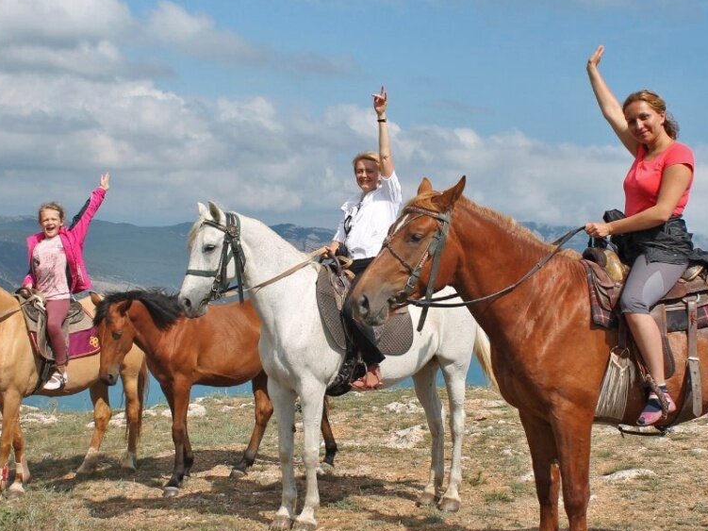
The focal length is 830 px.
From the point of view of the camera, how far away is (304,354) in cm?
854

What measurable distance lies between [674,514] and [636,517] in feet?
1.40

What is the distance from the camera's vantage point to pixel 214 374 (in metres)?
11.5

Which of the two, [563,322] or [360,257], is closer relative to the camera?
[563,322]

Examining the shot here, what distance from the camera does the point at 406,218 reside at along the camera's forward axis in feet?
20.4

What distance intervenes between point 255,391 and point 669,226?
22.8 feet

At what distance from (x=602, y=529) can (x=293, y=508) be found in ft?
10.5

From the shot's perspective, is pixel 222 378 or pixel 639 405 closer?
pixel 639 405

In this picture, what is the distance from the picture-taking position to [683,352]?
6.33 metres

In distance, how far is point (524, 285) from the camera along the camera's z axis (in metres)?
6.28

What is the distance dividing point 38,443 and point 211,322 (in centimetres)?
485

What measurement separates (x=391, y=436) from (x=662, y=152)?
27.8 ft

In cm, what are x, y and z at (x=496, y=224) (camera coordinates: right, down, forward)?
(109, -32, 637)

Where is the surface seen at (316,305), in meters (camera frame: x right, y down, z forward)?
(-0.40, 0.42, 8.78)

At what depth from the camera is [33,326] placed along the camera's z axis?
10.9 meters

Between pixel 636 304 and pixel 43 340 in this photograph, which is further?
pixel 43 340

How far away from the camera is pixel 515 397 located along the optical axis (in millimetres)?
6398

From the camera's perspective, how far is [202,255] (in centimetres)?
848

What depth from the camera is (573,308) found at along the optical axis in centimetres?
629

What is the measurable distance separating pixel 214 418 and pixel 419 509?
8.10 metres

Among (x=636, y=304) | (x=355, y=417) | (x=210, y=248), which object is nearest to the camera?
(x=636, y=304)

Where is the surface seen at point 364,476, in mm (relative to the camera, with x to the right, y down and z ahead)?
(141, 2842, 11266)

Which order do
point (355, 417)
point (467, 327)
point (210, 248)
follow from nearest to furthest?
point (210, 248)
point (467, 327)
point (355, 417)
